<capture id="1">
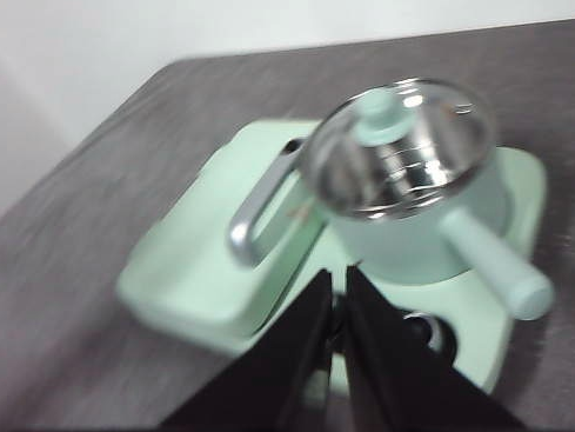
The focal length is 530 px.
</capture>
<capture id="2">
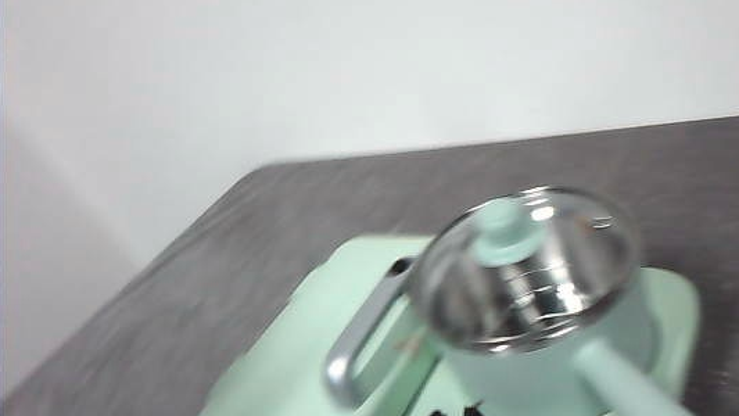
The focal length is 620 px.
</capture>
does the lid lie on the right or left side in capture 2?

Right.

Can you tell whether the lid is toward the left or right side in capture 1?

Right.

